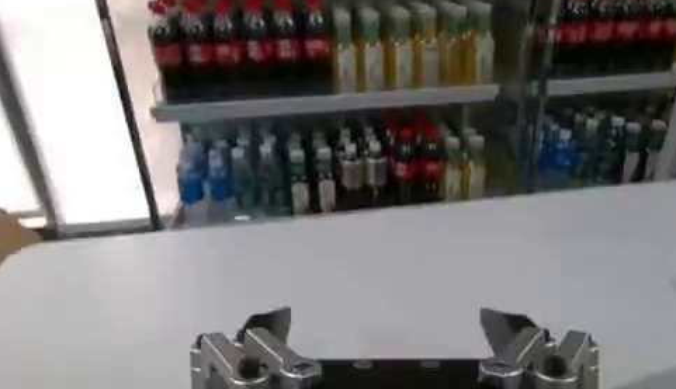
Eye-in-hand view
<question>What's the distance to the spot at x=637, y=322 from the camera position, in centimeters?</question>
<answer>31.1</answer>
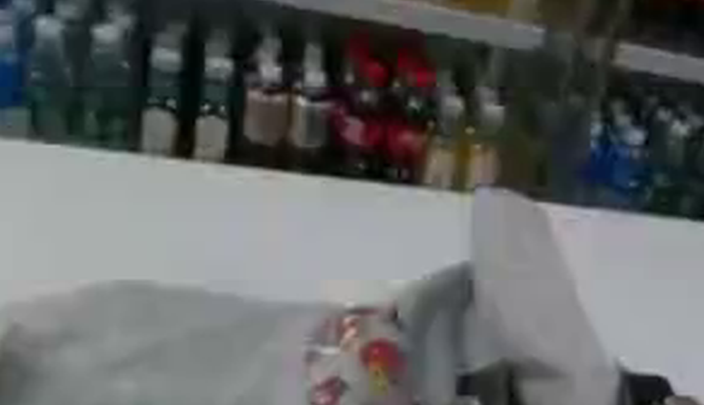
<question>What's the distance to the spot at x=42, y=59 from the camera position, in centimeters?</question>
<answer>119.6</answer>
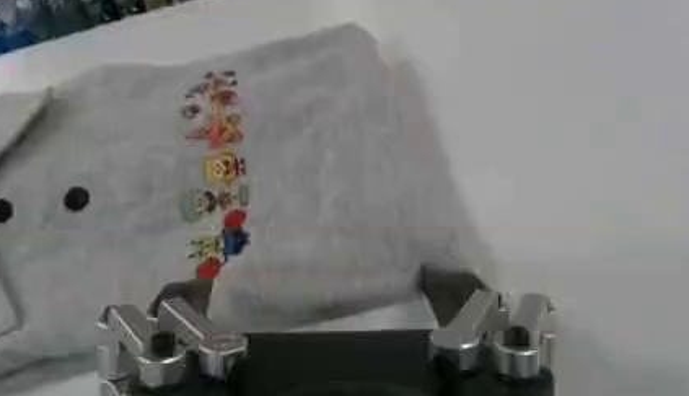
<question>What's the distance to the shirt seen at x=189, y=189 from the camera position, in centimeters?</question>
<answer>28.4</answer>
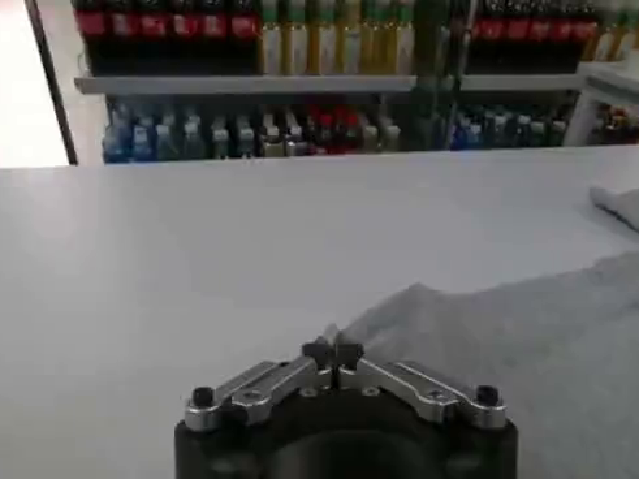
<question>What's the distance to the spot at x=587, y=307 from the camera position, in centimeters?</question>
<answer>26.3</answer>
